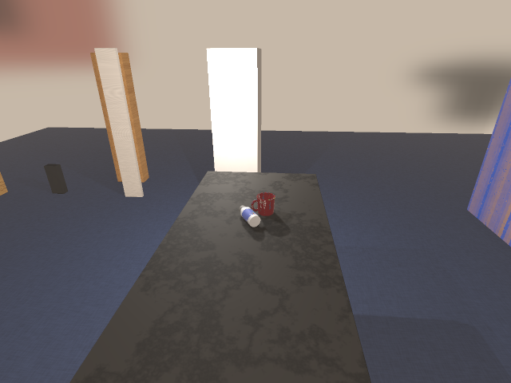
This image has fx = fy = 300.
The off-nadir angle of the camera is 65 deg.
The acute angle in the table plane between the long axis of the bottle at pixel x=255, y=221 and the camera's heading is 27 deg.
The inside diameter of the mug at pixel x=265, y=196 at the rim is 7 centimetres.
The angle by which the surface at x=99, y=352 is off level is 0 deg.
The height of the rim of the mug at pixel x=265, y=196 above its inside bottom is 7 centimetres.
